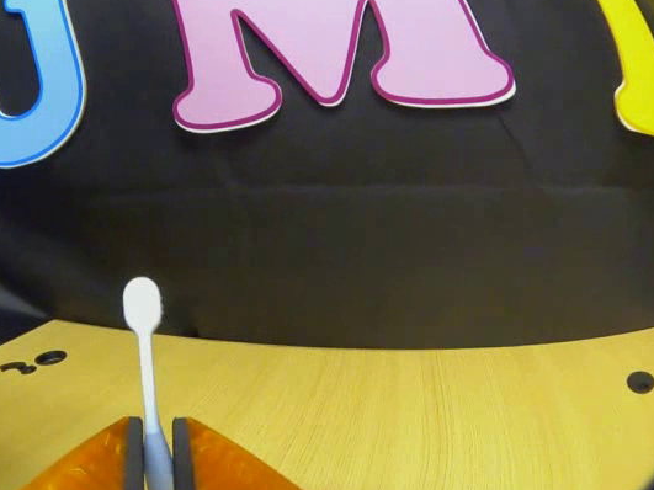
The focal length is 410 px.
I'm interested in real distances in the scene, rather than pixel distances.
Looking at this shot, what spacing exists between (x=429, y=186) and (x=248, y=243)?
213 mm

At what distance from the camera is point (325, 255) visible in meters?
0.443

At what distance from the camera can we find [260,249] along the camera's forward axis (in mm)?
451

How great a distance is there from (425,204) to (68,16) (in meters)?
0.480

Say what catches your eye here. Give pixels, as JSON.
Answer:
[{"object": "toothbrush", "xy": [147, 373]}, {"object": "desk", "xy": [469, 459]}]

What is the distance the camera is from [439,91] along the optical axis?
1.170 feet

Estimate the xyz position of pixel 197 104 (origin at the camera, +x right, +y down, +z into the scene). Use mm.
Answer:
(-124, -169, 384)

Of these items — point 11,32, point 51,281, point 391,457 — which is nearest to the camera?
point 391,457

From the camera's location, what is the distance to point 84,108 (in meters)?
0.395

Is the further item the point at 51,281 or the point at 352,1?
the point at 51,281

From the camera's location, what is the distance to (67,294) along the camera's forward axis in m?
0.538

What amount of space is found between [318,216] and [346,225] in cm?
3.2

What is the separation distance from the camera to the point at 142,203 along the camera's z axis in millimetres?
444

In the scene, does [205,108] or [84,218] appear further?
[84,218]

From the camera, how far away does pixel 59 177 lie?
0.440m

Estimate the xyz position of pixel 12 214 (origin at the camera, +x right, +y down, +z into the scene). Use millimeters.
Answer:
(-470, -57, 473)

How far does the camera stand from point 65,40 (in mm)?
356

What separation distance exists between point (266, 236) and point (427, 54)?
28.3 cm
